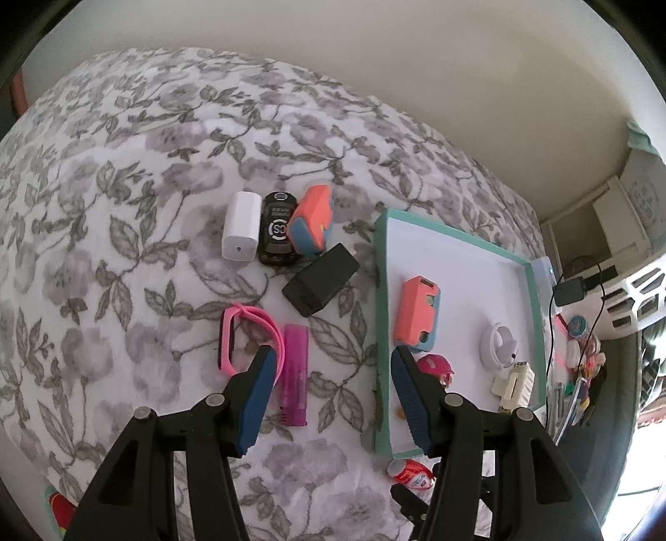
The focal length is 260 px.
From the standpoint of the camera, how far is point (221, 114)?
0.248m

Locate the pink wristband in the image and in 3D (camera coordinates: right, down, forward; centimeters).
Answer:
(246, 333), at (-6.7, 3.7, 19.0)

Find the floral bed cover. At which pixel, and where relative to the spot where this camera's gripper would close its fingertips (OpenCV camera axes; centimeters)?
[124,207], offset (-19.9, -11.0, 4.7)

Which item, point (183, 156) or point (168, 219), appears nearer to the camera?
point (168, 219)

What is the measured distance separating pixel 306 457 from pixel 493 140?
24.91 inches

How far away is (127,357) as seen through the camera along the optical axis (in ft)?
0.484

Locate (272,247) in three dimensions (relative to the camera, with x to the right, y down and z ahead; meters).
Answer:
(-0.046, -0.030, 0.196)

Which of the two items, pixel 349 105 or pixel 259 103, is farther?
pixel 349 105

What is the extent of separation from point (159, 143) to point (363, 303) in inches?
11.26

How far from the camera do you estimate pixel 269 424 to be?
17.3cm

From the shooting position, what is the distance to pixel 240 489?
14.4 centimetres

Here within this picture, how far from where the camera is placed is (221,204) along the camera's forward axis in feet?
0.704

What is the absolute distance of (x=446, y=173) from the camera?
35.5cm

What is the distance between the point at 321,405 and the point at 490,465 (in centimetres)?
25.5

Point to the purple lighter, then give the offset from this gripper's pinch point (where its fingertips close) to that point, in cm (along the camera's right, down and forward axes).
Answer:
(294, 374), offset (-2.8, 3.2, 5.3)

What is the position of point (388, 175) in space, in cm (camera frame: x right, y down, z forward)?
(7.1, -13.9, 29.5)

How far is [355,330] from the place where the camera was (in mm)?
222

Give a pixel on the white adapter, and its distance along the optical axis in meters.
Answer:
(241, 227), 0.172 meters

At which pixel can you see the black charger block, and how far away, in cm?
(320, 279), 18.2 cm

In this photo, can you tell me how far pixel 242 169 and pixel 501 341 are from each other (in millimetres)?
371

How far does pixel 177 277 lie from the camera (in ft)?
0.597

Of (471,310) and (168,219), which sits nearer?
(168,219)
